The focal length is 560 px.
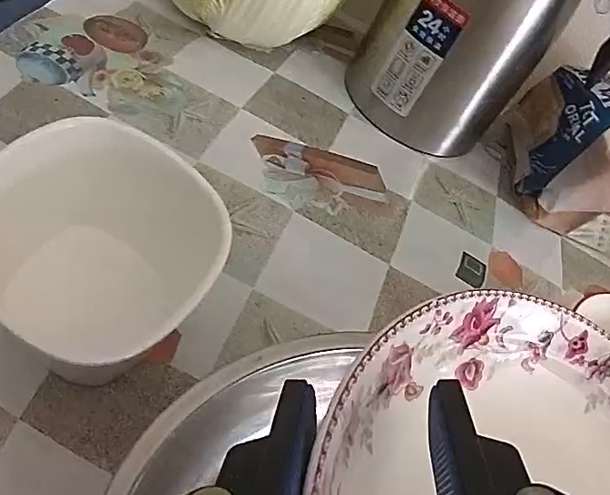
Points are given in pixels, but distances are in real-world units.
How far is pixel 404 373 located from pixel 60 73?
31.1 centimetres

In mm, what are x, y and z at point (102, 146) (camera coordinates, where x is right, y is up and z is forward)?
(-96, 47, 247)

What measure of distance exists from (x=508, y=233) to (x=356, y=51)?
21.5 cm

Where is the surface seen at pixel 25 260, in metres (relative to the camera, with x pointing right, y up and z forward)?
(-0.140, -0.006, 0.254)

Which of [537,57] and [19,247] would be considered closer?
[19,247]

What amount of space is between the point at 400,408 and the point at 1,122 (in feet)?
0.944

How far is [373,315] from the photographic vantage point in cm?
31.4

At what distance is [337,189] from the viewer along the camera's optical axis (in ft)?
1.191

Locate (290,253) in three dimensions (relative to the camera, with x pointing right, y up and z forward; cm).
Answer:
(-0.8, -0.3, 32.0)

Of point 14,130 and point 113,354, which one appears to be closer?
point 113,354

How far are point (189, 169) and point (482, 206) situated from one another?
0.818 feet

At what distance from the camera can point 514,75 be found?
0.378 meters

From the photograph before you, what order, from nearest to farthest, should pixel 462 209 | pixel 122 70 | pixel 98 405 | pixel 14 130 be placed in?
1. pixel 98 405
2. pixel 14 130
3. pixel 122 70
4. pixel 462 209

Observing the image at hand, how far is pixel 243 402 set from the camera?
0.644 ft

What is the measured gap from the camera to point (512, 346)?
16.6 cm

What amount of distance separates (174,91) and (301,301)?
0.173m

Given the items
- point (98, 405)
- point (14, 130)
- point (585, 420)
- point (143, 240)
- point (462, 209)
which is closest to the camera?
point (585, 420)

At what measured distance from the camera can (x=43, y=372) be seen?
0.231 m

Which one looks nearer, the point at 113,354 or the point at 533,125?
the point at 113,354

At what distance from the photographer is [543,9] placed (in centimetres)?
33.2

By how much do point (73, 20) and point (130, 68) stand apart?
0.070 m

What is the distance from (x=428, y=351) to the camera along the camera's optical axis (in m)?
0.146

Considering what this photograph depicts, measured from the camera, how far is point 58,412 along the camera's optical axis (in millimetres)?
223
